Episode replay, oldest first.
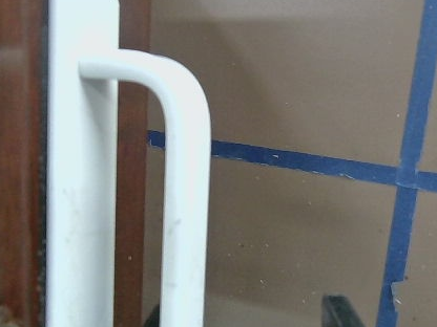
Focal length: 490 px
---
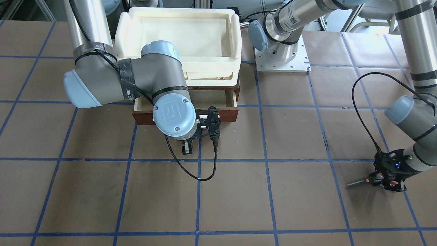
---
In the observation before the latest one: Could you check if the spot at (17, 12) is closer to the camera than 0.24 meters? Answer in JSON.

{"result": true}

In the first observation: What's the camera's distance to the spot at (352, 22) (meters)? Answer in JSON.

{"result_m": 0.245}

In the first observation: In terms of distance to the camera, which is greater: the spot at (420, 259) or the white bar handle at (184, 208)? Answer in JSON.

{"result": "spot at (420, 259)"}

